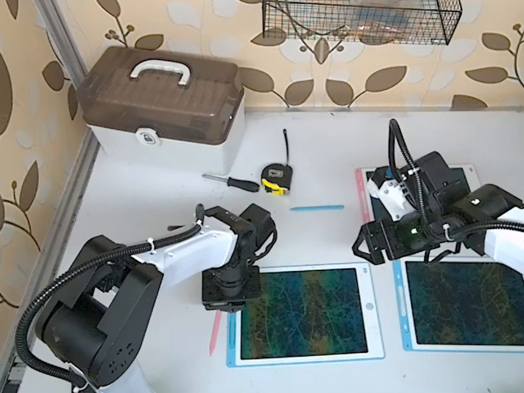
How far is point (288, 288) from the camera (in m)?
0.924
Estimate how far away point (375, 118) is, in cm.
121.9
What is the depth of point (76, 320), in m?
0.482
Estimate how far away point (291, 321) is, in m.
0.886
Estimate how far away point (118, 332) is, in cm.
46.3
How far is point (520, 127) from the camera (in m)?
1.208
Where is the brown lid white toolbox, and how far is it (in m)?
(183, 111), 0.945 m
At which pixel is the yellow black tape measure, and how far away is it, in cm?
(276, 179), 106.7 cm
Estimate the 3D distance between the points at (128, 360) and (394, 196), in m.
0.458
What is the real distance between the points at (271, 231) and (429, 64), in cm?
62.6
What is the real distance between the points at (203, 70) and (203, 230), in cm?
49.3
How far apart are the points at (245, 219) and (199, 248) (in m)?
0.189
